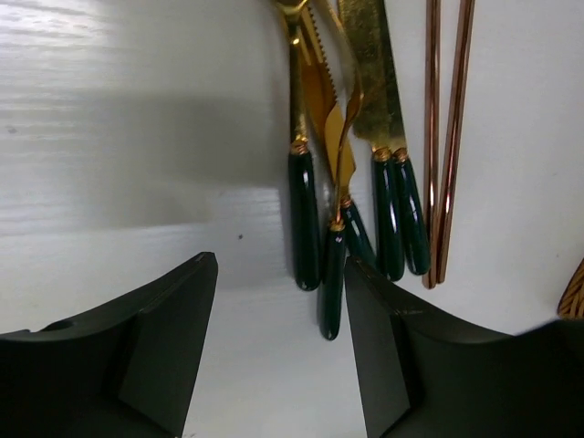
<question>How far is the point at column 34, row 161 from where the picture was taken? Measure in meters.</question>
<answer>0.129 meters</answer>
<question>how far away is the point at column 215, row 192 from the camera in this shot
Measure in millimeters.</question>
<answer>159 millimeters</answer>
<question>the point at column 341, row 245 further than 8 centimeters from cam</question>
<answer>yes</answer>
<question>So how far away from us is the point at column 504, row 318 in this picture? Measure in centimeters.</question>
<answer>30.3 centimeters</answer>
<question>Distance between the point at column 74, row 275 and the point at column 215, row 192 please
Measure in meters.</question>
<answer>0.072 meters</answer>
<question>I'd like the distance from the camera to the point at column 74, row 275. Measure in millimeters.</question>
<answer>155 millimeters</answer>
